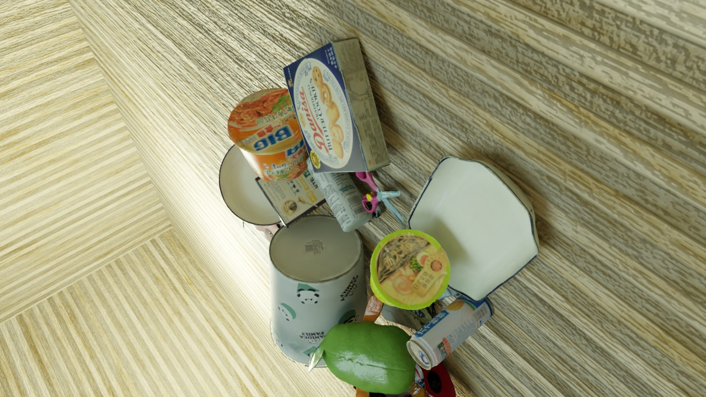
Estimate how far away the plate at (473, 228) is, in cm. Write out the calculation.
Edges: (439, 162), (520, 270)
True size: about 17.9 cm
Size in the image = sqrt((520 - 439)^2 + (270 - 162)^2) = 135 px
Focal length: about 510 px
Distance = focal length * true size / size in the image = 510 * 17.9 / 135 = 67.6 cm
